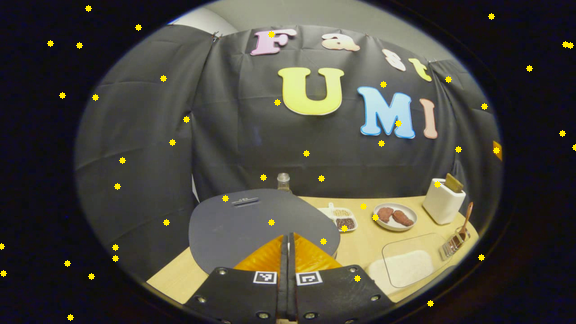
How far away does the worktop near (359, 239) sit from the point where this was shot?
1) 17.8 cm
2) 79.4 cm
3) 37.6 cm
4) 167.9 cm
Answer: 3) 37.6 cm
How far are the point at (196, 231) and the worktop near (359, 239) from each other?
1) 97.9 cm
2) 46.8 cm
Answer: 2) 46.8 cm
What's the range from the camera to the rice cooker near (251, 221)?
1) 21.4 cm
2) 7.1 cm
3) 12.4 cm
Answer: 1) 21.4 cm
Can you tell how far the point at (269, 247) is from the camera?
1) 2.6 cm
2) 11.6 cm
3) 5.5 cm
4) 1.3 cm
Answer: 2) 11.6 cm
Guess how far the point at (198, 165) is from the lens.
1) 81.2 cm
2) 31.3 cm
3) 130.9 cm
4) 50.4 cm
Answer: 1) 81.2 cm
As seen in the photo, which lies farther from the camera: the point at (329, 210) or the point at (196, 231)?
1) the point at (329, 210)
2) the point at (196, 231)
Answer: 1) the point at (329, 210)
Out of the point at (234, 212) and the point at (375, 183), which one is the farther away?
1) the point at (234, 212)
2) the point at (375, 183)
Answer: 2) the point at (375, 183)
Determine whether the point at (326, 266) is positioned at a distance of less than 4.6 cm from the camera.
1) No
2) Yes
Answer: 1) No
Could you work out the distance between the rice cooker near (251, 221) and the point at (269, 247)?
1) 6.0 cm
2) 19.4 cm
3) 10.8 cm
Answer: 3) 10.8 cm
